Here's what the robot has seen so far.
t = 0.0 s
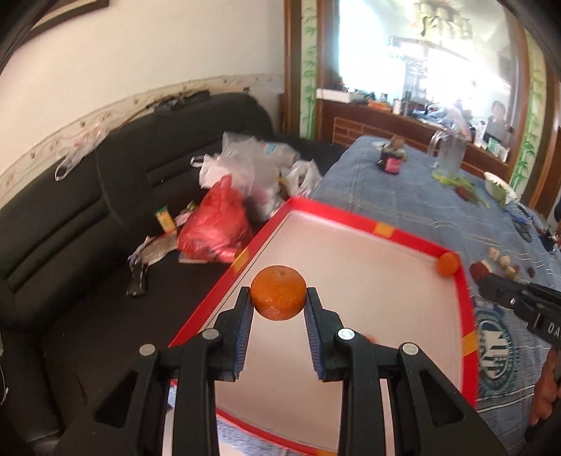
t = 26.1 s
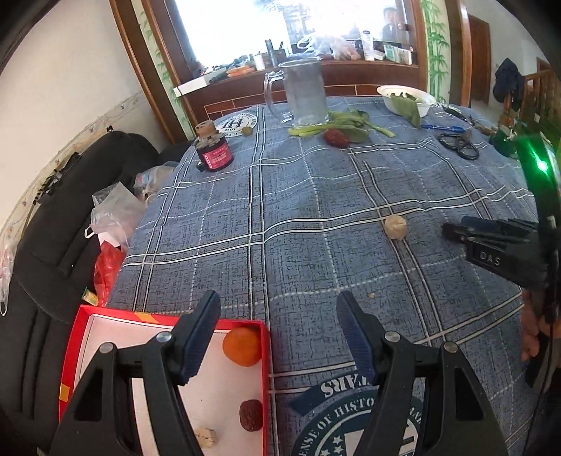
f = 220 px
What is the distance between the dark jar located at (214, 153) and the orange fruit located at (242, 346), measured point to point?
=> That's roughly 311 millimeters.
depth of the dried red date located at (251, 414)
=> It's roughly 117 millimeters from the lens.
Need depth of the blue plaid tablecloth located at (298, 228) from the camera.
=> The blue plaid tablecloth located at (298, 228) sits about 239 millimeters away.
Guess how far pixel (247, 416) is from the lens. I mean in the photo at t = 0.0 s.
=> Its depth is about 114 millimeters.
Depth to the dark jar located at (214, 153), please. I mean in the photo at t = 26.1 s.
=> Close to 342 millimeters.
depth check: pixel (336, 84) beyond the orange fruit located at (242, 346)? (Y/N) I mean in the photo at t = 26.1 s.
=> Y.
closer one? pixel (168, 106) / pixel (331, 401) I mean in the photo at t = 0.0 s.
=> Pixel (331, 401), by the look of it.
